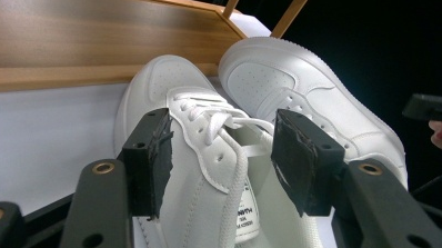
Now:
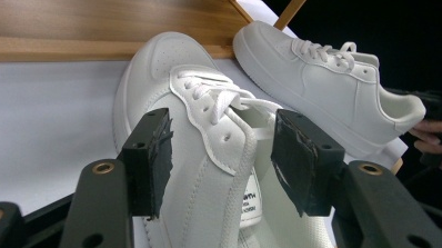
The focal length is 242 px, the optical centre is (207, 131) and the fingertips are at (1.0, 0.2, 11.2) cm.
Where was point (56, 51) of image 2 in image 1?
[58, 78]
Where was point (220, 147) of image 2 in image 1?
[214, 167]
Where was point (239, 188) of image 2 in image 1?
[232, 205]
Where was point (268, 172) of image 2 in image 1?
[266, 181]
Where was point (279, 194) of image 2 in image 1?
[277, 201]
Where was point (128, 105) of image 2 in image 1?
[128, 127]
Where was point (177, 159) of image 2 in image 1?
[174, 179]
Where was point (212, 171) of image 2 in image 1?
[207, 190]
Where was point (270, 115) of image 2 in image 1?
[262, 132]
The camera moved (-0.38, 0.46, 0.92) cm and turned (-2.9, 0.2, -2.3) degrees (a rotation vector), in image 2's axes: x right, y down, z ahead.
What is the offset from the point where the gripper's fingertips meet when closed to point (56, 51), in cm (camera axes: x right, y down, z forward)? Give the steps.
In image 1: (58, 78)
Lens distortion: small
With the camera's turn undone = (58, 78) rotated by (2.9, -0.2, 2.3) degrees = (57, 59)
Disparity in y = 59 - 51 = 8 px, too small to triangulate
Depth: about 21.8 cm
Right of the camera: about -13.8 cm
Down from the camera: about -7.3 cm
Offset = (right, down, depth) - fingertips = (-13.8, -7.3, 21.8) - (1.0, 0.2, 11.2) = (-14.8, -7.5, 10.6) cm
Between the fingers? no
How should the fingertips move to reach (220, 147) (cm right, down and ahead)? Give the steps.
In image 1: (214, 167)
Lens distortion: small
With the camera's turn undone = (214, 167) rotated by (2.9, -0.2, 2.3) degrees = (212, 155)
Disparity in x = 212 - 220 = -8 px, too small to triangulate
Depth: about 11.8 cm
Right of the camera = (x - centre x) * depth / focal length = (220 - 207) * 11.8 / 242 = 0.6 cm
Down from the camera = (y - centre y) * depth / focal length = (147 - 131) * 11.8 / 242 = 0.8 cm
Offset = (right, down, depth) - fingertips = (0.6, 0.8, 11.8) - (1.0, 0.2, 11.2) = (-0.4, 0.6, 0.6) cm
Between the fingers? yes
